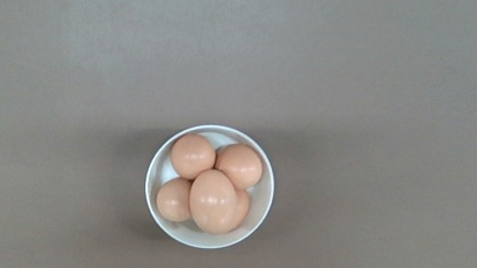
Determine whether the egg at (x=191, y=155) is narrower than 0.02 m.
No

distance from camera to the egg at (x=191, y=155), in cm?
About 40.7 cm.

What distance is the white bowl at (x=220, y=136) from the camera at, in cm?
43.6 cm or so.

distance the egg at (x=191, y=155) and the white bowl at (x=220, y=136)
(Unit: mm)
approx 45 mm

